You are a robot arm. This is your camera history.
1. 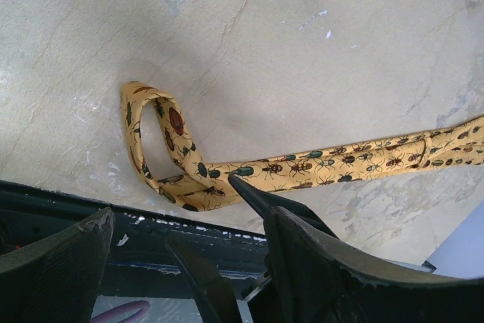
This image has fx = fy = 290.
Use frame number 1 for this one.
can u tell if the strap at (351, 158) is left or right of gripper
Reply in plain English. Right.
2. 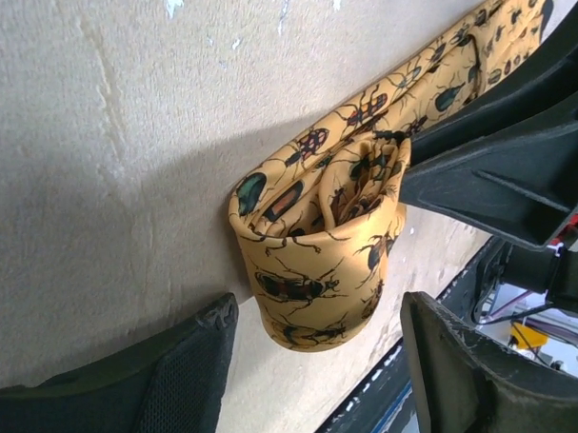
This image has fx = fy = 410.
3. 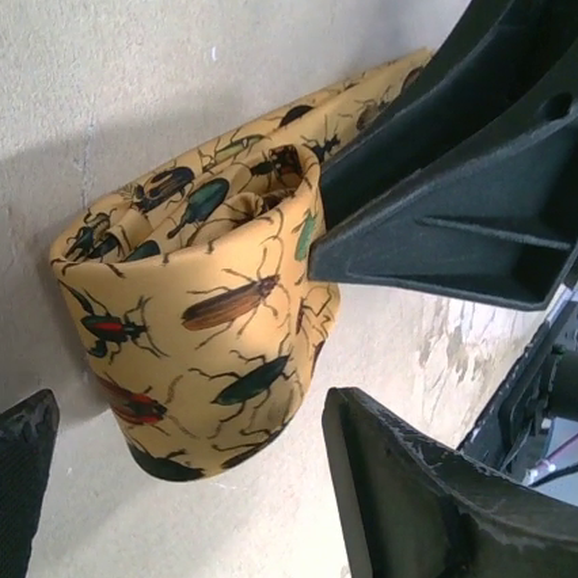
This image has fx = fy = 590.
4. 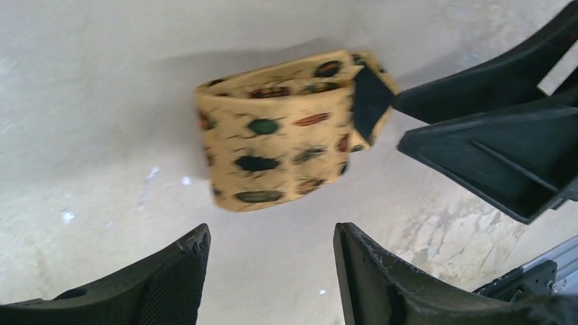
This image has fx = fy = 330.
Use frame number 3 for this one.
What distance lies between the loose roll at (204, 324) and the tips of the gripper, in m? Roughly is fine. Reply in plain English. About 0.02 m.
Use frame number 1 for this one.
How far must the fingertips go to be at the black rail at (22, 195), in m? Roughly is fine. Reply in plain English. Around 0.17 m, I'd say.
